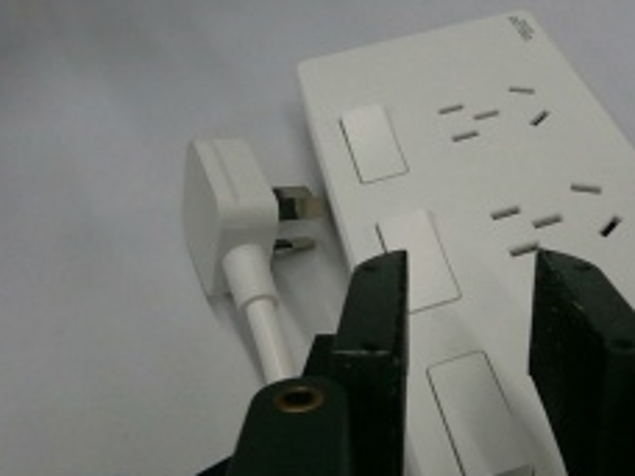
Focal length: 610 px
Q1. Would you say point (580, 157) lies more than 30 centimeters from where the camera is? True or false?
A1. False.

